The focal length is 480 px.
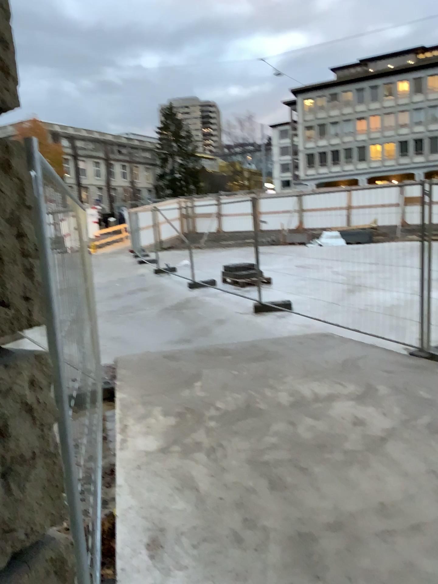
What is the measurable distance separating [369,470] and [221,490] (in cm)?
86

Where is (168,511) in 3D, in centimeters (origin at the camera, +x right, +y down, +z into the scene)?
(-25, 115, 246)

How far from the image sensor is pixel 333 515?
7.70 ft

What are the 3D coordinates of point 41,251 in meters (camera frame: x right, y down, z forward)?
(-0.46, -0.09, 1.25)

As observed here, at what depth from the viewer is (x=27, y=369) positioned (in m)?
1.13

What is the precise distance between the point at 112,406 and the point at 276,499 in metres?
2.15

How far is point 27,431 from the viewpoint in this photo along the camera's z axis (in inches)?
45.2

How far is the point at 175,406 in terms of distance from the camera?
13.4ft

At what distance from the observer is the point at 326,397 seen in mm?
4020

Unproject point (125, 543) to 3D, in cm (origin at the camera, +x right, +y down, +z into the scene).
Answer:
(-43, 119, 223)

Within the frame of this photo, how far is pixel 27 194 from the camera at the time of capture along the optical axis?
44.1 inches

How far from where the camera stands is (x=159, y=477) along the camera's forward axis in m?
2.84

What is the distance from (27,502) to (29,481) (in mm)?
46

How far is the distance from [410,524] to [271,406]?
173 centimetres

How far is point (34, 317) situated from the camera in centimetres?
115

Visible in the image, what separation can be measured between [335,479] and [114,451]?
1.49m

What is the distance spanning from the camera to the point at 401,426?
3.34 metres
